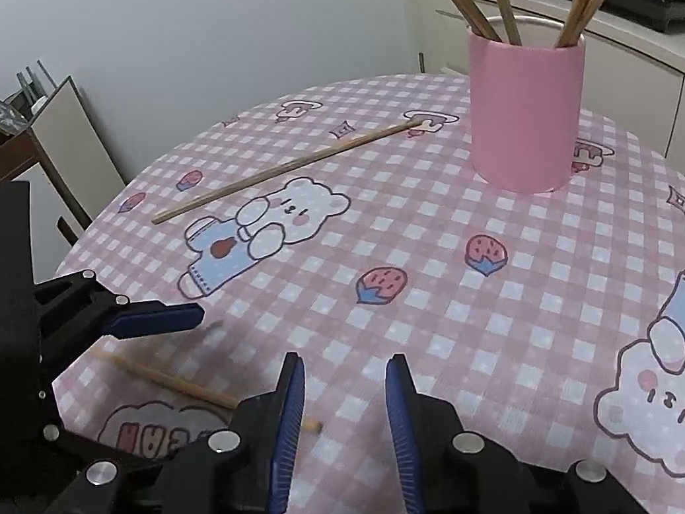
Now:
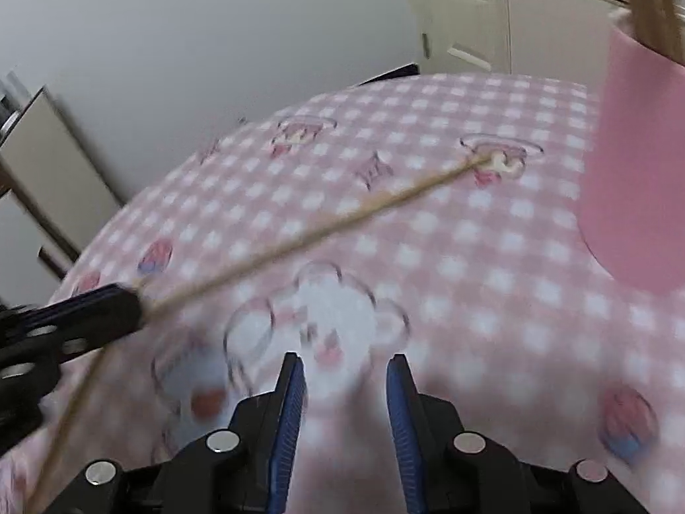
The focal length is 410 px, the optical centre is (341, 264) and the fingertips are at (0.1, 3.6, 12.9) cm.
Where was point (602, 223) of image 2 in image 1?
[477, 148]
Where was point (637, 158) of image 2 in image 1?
[487, 104]
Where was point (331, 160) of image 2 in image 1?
[316, 124]
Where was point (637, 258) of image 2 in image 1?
[505, 170]
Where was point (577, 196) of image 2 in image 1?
[471, 141]
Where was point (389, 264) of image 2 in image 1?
[343, 175]
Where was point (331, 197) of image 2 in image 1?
[313, 144]
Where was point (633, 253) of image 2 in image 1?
[497, 162]
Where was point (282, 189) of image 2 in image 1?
[281, 140]
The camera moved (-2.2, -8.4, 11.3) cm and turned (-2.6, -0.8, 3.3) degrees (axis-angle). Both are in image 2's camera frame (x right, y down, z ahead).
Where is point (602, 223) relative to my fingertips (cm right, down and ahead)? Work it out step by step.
In image 1: (477, 148)
Lens distortion: too large to triangulate
Depth ≈ 16.0 cm
Right of the camera ≈ 12.0 cm
Down from the camera ≈ -1.9 cm
Offset = (right, down, depth) - fingertips = (12.0, -1.9, 16.0) - (0.1, 3.6, 12.9) = (11.9, -5.5, 3.1) cm
Would the fingertips close on that exact spot? no
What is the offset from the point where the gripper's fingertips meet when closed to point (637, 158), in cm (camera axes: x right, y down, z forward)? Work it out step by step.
In image 1: (487, 104)
Lens distortion: too large to triangulate
Depth ≈ 12.0 cm
Right of the camera ≈ 11.0 cm
Down from the camera ≈ -4.0 cm
Offset = (right, down, depth) - fingertips = (11.0, -4.0, 12.0) - (0.1, 3.6, 12.9) = (10.9, -7.6, -0.9) cm
Would the fingertips close on that exact spot? no
